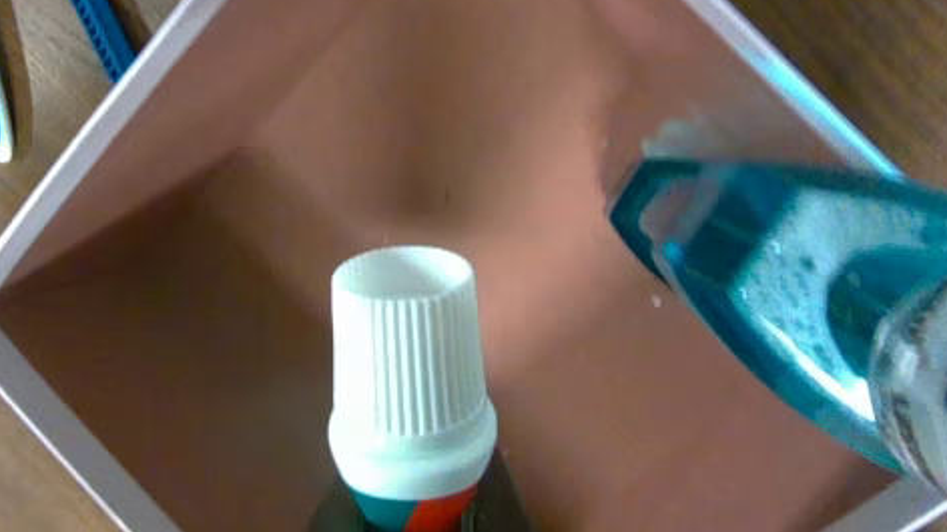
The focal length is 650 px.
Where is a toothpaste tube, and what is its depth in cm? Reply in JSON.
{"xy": [412, 418], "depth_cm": 7.2}
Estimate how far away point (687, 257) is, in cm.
10.9
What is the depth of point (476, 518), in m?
0.072
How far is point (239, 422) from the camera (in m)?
0.246
